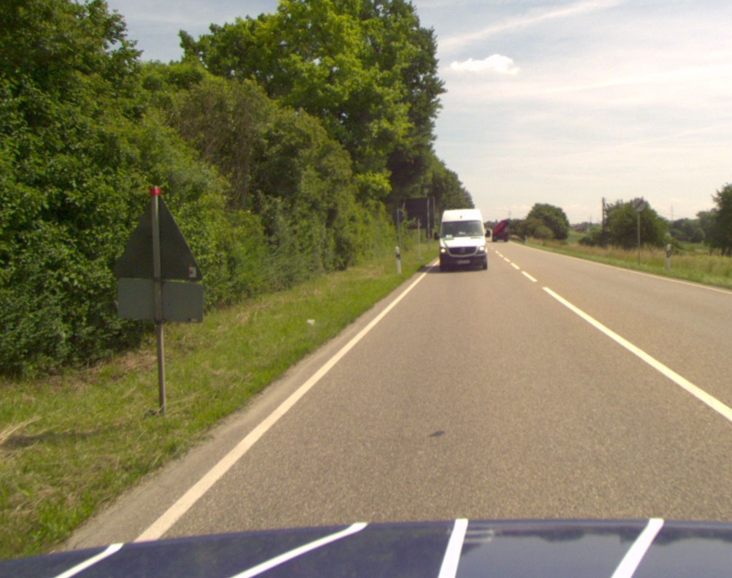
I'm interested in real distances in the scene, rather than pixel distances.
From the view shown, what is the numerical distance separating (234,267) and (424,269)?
527 inches

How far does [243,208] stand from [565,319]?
947 centimetres

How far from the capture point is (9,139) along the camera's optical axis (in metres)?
7.75

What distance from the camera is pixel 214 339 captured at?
33.7ft

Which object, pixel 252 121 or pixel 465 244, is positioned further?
pixel 465 244

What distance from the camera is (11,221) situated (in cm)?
758

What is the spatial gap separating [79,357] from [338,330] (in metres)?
3.68

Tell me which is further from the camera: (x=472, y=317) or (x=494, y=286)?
(x=494, y=286)

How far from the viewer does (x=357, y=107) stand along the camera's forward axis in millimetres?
31425

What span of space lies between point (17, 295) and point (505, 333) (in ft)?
21.7

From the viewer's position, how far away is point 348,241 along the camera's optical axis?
24.0 m

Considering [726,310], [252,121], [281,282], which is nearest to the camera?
[726,310]

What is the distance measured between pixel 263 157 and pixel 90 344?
10.4m

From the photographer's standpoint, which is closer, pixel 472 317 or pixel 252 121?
pixel 472 317

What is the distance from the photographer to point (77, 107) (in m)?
8.76

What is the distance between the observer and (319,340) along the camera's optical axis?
9196mm

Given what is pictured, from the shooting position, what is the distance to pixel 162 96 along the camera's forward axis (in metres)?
16.3

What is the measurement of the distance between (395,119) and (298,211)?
58.2ft

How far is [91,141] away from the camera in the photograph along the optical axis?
9065 millimetres

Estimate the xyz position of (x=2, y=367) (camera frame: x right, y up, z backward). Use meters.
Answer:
(-4.10, -0.85, -7.67)

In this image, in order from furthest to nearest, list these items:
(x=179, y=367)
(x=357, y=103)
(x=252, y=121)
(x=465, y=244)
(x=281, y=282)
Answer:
(x=357, y=103)
(x=465, y=244)
(x=252, y=121)
(x=281, y=282)
(x=179, y=367)

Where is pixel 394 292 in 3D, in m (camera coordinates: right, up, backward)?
(0.95, -0.06, -16.43)

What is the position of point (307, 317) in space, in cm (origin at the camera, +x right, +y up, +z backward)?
(-104, -53, -1206)
